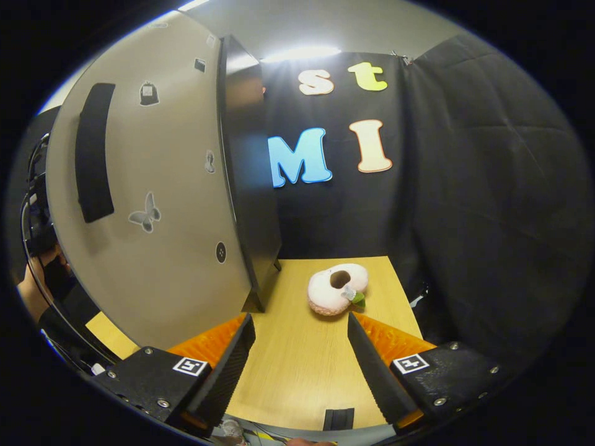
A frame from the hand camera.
How much distance separates the camera from the spot at column 379, row 129?
[1] 38 cm
[2] 54 cm
[3] 110 cm
[4] 77 cm

[4]

Could you estimate how far the spot at column 331, row 248 is from the camera?
[1] 90 cm
[2] 57 cm

[1]

Tell which is farther away: the spot at column 246, row 213 or the spot at column 176, row 265.
[1] the spot at column 176, row 265
[2] the spot at column 246, row 213

[2]

Range to the spot at column 265, row 375?
[1] 109 cm
[2] 32 cm
[3] 59 cm

[2]

distance from camera to the spot at column 142, row 282?
[1] 27 cm
[2] 16 cm

[2]

